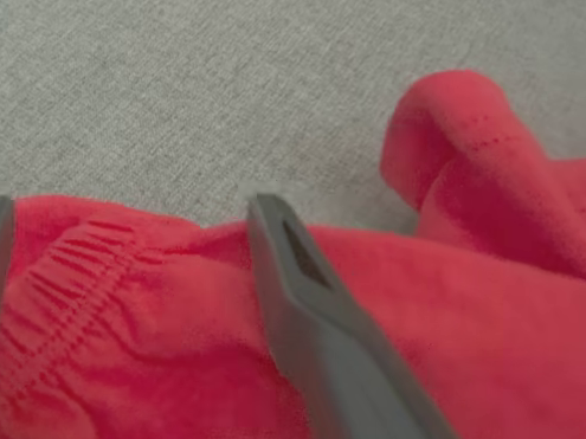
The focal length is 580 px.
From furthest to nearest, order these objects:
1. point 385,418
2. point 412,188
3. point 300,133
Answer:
1. point 300,133
2. point 412,188
3. point 385,418

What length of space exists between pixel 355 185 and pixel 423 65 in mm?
56

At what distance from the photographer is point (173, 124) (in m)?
0.178

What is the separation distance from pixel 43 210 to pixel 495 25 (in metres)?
0.174

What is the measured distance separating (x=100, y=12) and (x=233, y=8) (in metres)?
0.049

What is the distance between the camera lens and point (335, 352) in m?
0.079

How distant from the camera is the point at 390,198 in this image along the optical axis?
18.0 centimetres

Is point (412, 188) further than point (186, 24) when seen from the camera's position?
No

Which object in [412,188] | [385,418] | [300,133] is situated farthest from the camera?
[300,133]

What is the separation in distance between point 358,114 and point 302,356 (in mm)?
121

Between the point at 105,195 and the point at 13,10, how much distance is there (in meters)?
0.094

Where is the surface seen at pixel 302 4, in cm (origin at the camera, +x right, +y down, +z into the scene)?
(0.3, -7.9, 21.5)

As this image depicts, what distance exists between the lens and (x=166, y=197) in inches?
6.47

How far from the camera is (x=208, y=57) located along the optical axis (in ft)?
0.639

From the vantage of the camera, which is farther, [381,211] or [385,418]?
[381,211]

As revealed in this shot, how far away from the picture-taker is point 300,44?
8.02 inches

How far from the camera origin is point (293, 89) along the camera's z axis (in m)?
0.193

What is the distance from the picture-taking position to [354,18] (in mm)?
214

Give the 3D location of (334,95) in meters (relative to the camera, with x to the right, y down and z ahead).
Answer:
(0.013, -0.040, 0.195)

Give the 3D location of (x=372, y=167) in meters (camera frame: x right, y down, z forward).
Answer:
(0.022, -0.016, 0.183)

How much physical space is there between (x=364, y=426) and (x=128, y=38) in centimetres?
16.3

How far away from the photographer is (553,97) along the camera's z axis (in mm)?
212
